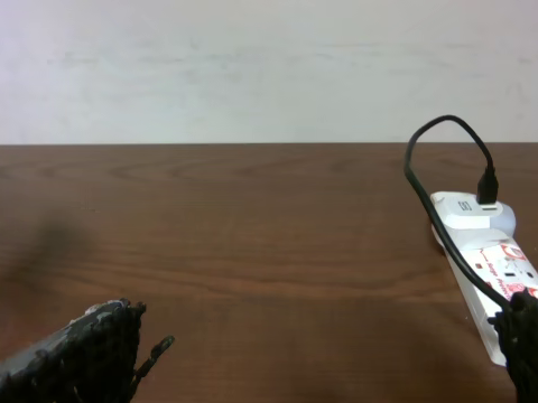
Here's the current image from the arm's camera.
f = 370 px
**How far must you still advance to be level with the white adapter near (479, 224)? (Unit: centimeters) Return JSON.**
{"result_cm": 22}

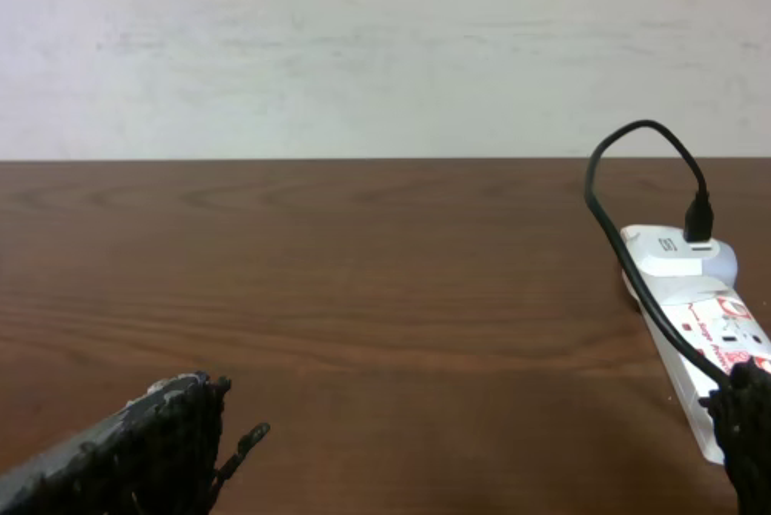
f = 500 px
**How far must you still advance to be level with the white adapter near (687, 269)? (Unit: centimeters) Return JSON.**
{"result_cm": 22}

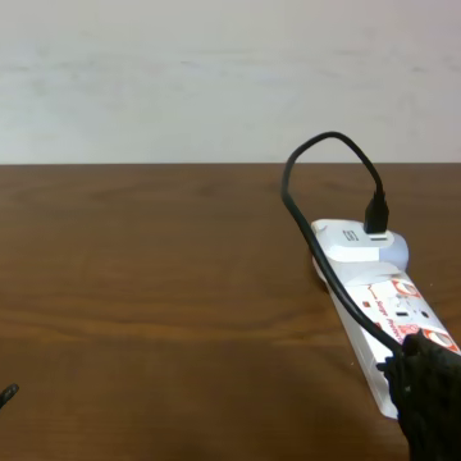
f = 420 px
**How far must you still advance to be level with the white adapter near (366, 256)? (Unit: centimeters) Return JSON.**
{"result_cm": 22}

